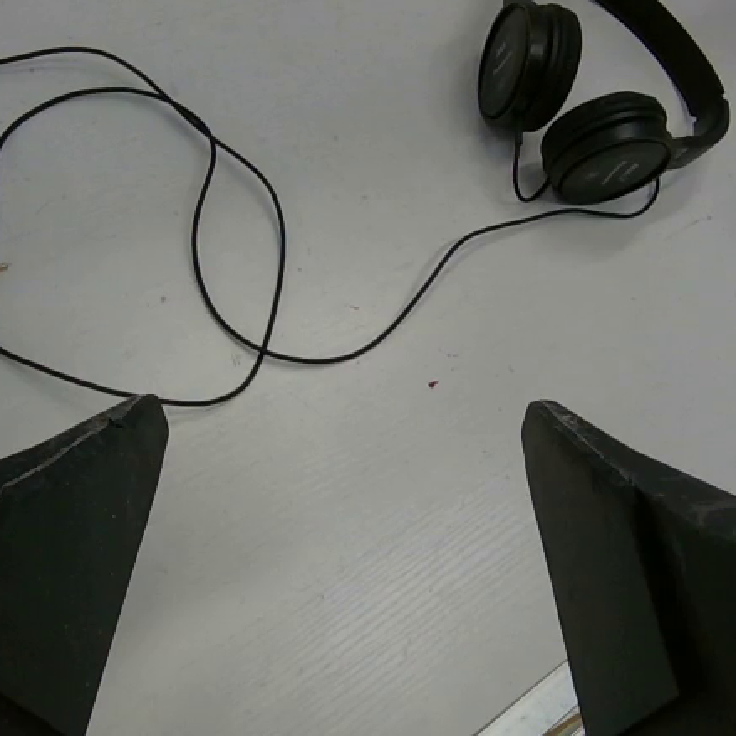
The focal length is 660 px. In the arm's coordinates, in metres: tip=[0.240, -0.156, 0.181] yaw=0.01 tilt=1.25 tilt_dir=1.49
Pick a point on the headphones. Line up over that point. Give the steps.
Headphones: pixel (606, 148)
Spot straight below the gripper: (255, 497)
Error right in the picture ≈ 0.163 m
Error up in the picture ≈ 0.176 m
Picture right, in the arm's axes = (cos(yaw), sin(yaw)) = (cos(0.01), sin(0.01)) = (1.000, 0.010)
Picture up, in the arm's axes = (-sin(yaw), cos(yaw)) = (-0.010, 1.000)
Move = error right * picture right + error up * picture up = 0.163 * (1.000, 0.010) + 0.176 * (-0.010, 1.000) = (0.161, 0.178) m
Target = tip + move = (0.240, -0.156) + (0.161, 0.178) = (0.401, 0.022) m
Distance to move = sqrt(0.161^2 + 0.178^2) = 0.240 m
Already lined up (within 0.02 m)? 0.240 >= 0.02, so no
